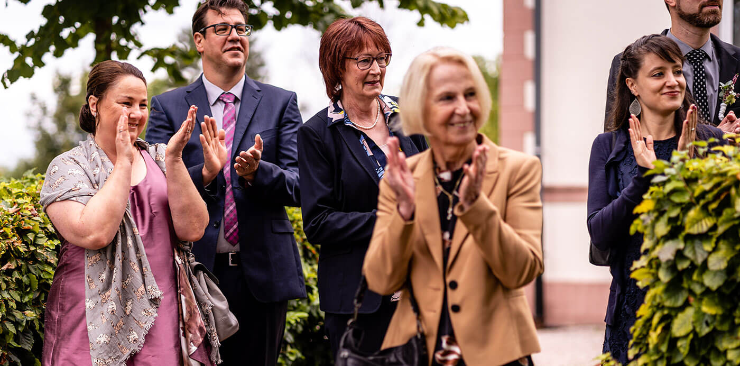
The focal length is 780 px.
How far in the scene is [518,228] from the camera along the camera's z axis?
2607mm

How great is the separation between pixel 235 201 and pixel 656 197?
2299 millimetres

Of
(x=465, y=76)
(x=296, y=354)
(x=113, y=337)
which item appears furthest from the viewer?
(x=296, y=354)

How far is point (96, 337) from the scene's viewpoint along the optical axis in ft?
11.7

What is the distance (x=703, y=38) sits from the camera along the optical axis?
13.6ft

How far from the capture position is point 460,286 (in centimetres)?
258

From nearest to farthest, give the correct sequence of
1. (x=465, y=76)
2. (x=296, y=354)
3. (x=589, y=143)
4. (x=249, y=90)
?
(x=465, y=76)
(x=249, y=90)
(x=296, y=354)
(x=589, y=143)

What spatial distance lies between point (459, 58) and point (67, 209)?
199cm

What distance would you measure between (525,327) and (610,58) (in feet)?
27.3

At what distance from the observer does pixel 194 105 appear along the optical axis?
4.33 m

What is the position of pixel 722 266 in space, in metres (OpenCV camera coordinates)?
(1.20, 0.28, 2.63)

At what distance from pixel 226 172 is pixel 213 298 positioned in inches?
29.5

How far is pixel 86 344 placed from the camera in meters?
3.60

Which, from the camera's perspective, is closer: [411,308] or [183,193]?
[411,308]

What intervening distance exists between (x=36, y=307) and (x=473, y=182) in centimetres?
313

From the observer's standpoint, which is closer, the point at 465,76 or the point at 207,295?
the point at 465,76

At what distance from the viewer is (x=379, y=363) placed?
2.63 meters

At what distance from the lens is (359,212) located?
370 centimetres

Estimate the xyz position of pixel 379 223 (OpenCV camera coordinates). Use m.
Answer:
(0.03, 0.14, 2.70)

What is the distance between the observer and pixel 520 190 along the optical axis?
264 cm

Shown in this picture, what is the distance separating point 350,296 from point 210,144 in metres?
1.09

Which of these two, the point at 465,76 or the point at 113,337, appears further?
the point at 113,337

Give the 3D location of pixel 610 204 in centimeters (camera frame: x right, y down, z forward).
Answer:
(108, 10, 350)
